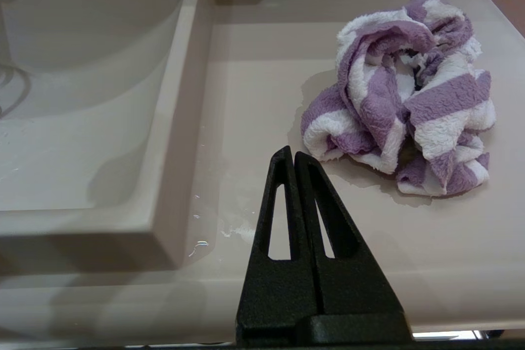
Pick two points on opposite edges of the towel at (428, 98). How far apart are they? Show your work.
Actual span ~ 13.6 cm
Opposite edges: (335, 63), (494, 124)
Span in pixels = sqrt((494 - 335)**2 + (124 - 63)**2) = 170 px
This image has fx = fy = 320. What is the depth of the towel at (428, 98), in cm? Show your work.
Depth = focal length * actual span / span in pixels = 320 * 13.6 / 170 = 25.6 cm
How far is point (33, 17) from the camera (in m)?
0.380
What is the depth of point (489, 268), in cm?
20.8
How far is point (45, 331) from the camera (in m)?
0.198
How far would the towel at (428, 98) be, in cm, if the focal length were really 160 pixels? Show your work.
Depth = focal length * actual span / span in pixels = 160 * 13.6 / 170 = 12.8 cm
